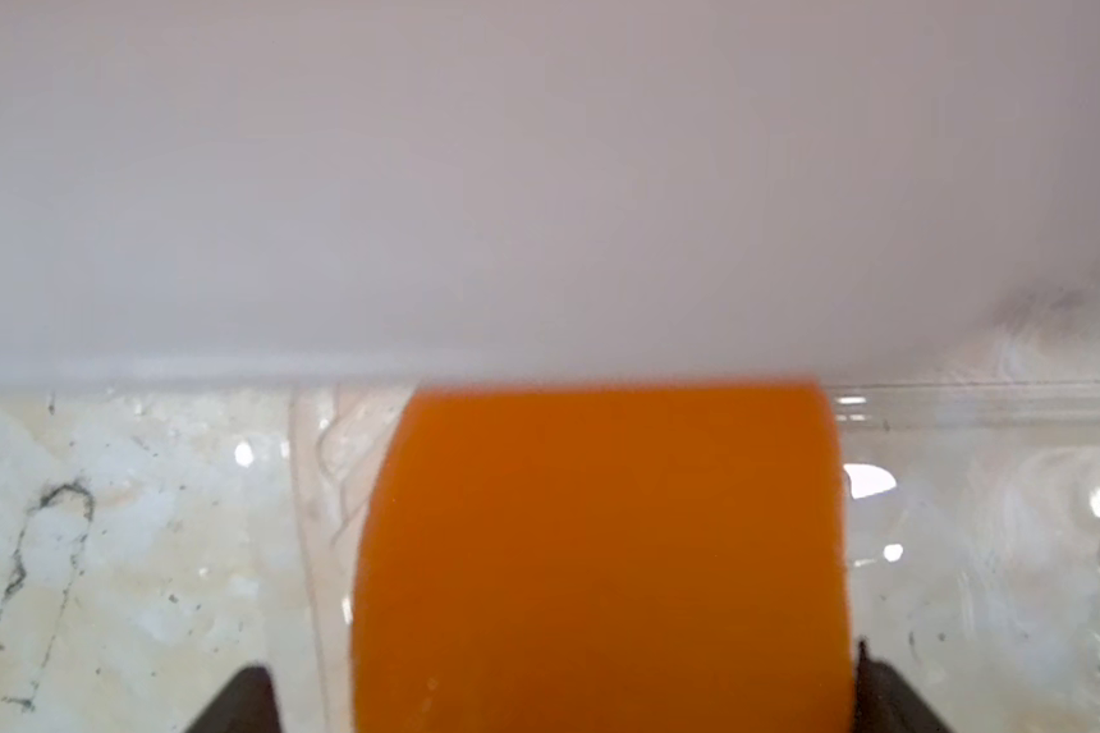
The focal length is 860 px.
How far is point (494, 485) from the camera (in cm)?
9.4
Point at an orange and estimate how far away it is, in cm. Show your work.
Location: (600, 626)
Opposite edges: (354, 692), (853, 683)
Size in the image = √((853 − 354)² + (692 − 683)²) = 499 px
Actual size ≈ 5.4 cm
Distance = focal length × actual size ÷ size in the image = 860 × 5.4 ÷ 499 = 9.3 cm
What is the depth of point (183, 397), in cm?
16.0
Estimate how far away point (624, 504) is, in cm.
9.3
